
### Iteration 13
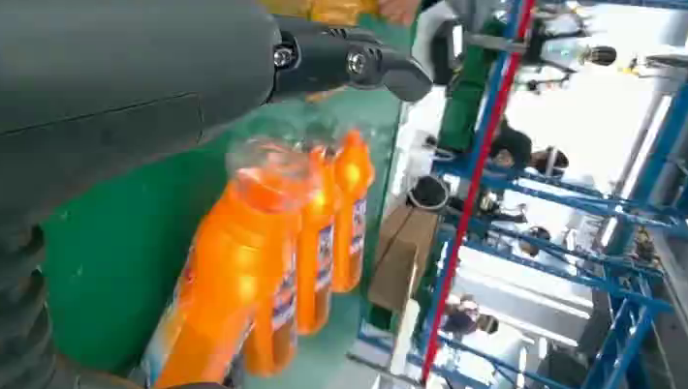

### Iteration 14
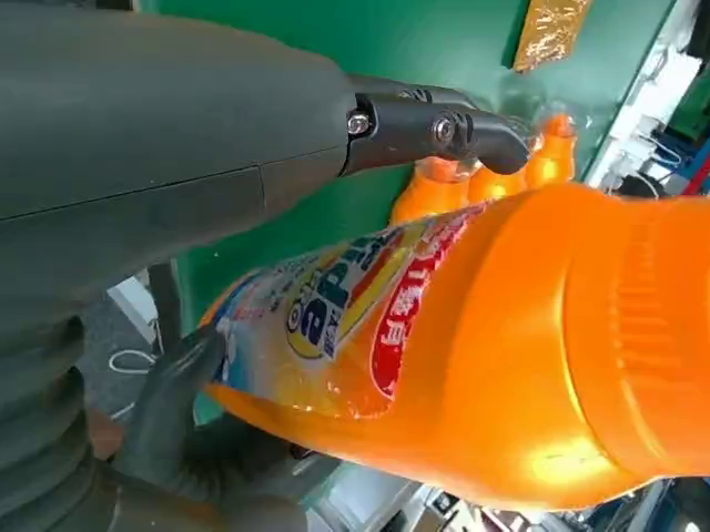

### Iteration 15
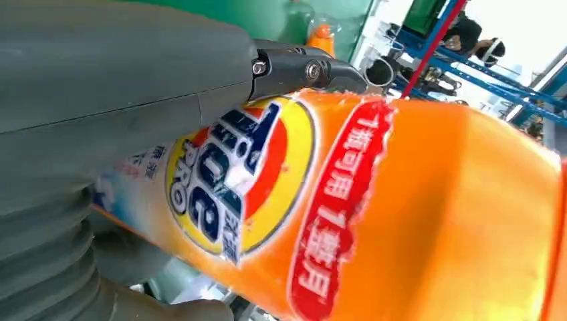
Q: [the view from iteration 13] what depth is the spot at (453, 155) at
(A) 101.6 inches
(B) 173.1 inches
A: A
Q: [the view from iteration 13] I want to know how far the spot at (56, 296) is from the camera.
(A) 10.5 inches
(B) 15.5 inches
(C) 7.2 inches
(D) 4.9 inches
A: A
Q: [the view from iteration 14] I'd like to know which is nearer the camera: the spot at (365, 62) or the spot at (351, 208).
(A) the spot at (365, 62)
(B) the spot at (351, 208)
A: A
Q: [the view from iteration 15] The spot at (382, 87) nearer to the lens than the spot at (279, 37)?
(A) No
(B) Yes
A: A
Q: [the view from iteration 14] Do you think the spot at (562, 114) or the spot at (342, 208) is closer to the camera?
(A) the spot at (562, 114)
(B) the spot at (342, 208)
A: B
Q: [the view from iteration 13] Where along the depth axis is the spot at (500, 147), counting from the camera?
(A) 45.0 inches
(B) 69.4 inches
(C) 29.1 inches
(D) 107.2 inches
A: D
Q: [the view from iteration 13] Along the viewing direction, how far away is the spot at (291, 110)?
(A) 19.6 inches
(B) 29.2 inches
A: A
